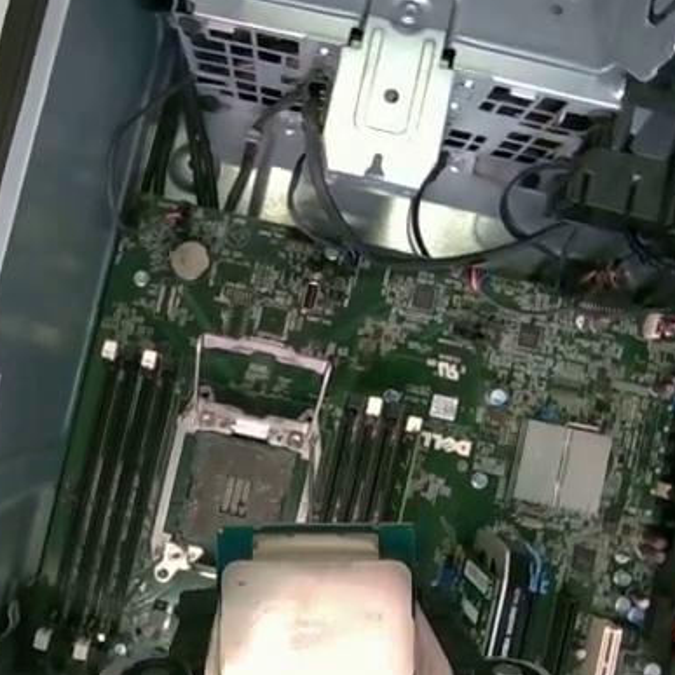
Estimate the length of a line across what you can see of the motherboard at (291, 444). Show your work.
Physical span ≈ 30.4 cm
Edges: (76, 429), (661, 470)
Span in the image = sqrt((661 - 76)^2 + (470 - 429)^2) = 586 px
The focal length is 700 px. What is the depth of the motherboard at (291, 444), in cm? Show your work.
Depth = focal length * physical span / span in the image = 700 * 30.4 / 586 = 36.3 cm
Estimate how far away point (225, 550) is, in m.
0.156
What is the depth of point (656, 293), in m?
0.360
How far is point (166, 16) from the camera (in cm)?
35.6
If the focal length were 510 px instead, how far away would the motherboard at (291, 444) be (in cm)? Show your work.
Depth = focal length * physical span / span in the image = 510 * 30.4 / 586 = 26.5 cm
